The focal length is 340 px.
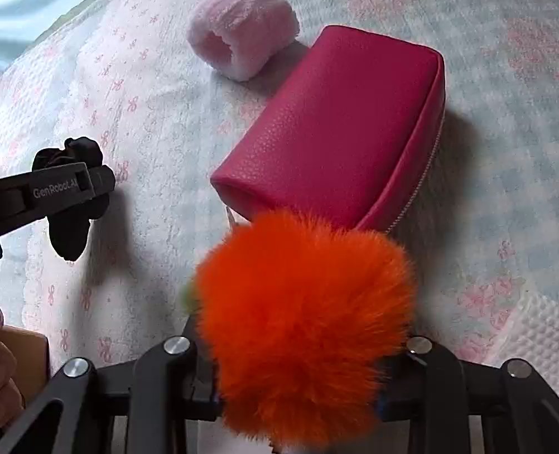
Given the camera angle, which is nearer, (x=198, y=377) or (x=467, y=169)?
(x=198, y=377)

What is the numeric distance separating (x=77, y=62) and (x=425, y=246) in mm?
415

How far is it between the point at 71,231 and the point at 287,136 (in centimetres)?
14.9

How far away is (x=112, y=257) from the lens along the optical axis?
0.194 meters

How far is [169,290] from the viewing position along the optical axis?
0.556ft

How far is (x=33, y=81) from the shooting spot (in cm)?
37.9

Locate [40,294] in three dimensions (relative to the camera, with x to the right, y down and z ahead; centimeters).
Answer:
(-18.5, 5.7, 21.4)

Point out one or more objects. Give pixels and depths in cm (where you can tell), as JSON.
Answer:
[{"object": "magenta zip pouch", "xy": [332, 136], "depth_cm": 11.6}, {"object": "pink fleece band", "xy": [243, 27]}, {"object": "fluffy orange pom-pom", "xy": [305, 320], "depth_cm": 7.4}]

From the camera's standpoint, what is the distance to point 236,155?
0.128 metres

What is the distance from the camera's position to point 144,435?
5.4 cm

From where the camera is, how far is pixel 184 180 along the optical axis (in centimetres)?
19.1

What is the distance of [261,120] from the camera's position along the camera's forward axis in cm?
13.2

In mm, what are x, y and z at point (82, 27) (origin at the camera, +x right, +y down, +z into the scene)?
(-287, -275, 368)

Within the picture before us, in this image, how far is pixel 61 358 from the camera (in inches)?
7.29

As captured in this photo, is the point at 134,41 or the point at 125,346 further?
the point at 134,41

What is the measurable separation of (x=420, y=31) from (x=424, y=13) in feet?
0.064

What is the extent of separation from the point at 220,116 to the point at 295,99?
84 millimetres

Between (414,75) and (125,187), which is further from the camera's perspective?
(125,187)
